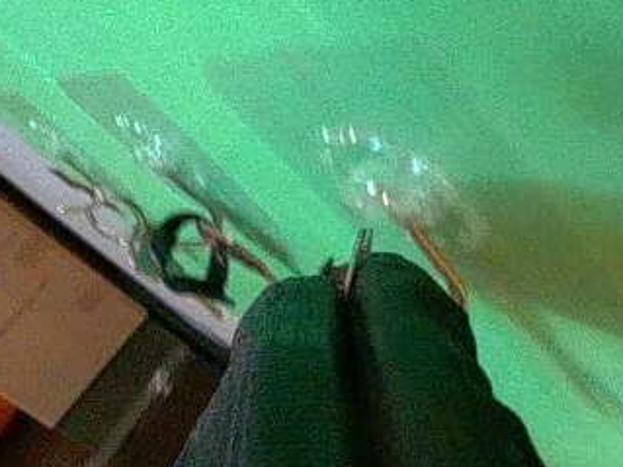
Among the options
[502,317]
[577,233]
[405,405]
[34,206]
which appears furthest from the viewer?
[34,206]

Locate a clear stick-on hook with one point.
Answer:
(383, 182)

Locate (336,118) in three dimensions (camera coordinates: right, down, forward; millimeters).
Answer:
(3, -16, 108)

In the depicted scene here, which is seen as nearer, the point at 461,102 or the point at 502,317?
the point at 461,102

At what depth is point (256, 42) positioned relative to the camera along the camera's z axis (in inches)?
4.09

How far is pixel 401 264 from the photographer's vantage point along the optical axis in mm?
94

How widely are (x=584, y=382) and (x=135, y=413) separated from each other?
73.1cm

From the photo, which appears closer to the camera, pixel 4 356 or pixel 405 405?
pixel 405 405

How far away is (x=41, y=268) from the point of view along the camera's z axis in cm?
83.7

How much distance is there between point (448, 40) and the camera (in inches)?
3.14

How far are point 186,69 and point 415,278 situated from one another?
58mm

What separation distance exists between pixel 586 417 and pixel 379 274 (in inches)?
3.31

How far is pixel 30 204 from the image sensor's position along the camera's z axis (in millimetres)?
829

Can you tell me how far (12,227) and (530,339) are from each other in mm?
773

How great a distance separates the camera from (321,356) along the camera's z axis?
75mm

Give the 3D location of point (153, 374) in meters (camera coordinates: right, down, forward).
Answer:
(-0.169, 0.149, 0.826)

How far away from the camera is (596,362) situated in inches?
4.90

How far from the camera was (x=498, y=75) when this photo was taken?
8.0cm
